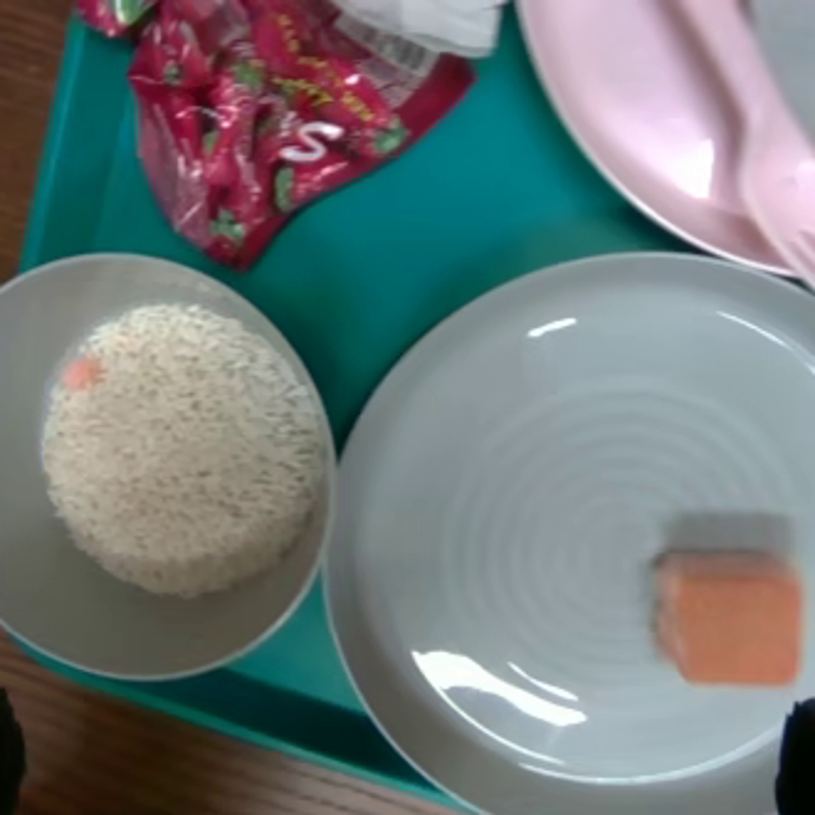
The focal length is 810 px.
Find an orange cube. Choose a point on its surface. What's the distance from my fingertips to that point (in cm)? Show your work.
Where the fingertips would meet: at (394, 731), depth ≈ 9.5 cm
Orange cube: at (727, 591), depth ≈ 23.2 cm
Ahead = object depth - fingertip depth = 23.2 - 9.5 = 13.7 cm
Right of the fingertips ≈ 9.5 cm
Down from the fingertips ≈ 0.8 cm
Straight-line distance = √(ahead² + right² + down²) = √(13.7² + 9.5² + 0.8²) = 16.7 cm
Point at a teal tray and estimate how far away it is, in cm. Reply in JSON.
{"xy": [490, 206], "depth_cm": 24.0}
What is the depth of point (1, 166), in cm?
25.7
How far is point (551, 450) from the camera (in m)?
0.253
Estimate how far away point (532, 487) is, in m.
0.255
